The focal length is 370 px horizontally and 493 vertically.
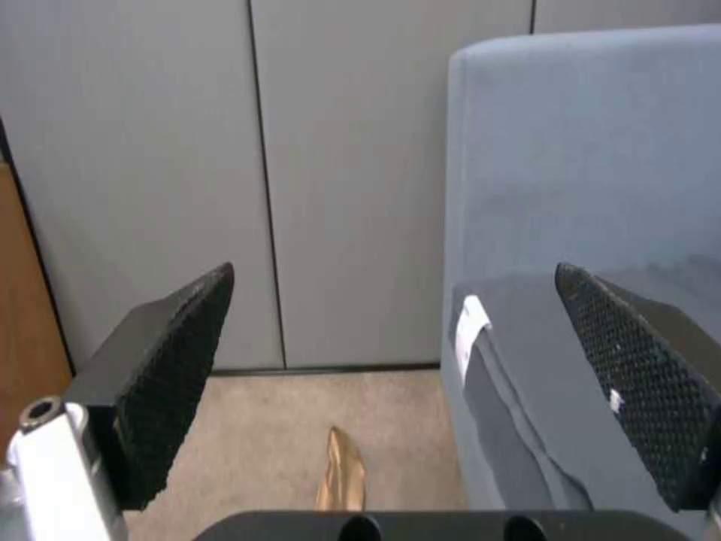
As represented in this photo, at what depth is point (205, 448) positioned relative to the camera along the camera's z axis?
805 mm

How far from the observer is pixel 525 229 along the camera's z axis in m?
0.654

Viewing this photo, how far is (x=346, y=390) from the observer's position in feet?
3.120

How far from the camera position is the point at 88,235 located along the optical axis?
0.913m

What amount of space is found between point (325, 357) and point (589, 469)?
0.778m

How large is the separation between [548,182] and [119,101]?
2.943 feet

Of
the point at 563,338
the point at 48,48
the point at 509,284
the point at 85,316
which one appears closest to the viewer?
the point at 563,338

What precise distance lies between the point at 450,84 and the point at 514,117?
0.482 ft

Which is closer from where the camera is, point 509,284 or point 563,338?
point 563,338

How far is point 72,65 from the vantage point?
0.786 m

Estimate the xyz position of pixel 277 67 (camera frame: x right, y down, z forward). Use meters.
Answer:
(-0.177, -0.323, 0.771)

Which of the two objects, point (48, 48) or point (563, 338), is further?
point (48, 48)

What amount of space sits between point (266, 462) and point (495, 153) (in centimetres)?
64.7

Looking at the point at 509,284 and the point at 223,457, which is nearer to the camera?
the point at 509,284

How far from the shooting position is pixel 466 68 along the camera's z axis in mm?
629

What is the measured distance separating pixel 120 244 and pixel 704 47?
122.9 cm

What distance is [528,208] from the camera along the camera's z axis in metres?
0.647

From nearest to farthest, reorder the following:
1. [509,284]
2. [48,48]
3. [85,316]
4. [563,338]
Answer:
[563,338]
[509,284]
[48,48]
[85,316]

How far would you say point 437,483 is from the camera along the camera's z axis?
71.7 centimetres

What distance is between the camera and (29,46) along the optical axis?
779mm

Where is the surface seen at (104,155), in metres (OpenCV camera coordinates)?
(-0.597, -0.201, 0.846)

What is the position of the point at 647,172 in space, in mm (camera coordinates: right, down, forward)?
(492, -126, 619)

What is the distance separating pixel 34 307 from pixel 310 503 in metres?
0.760
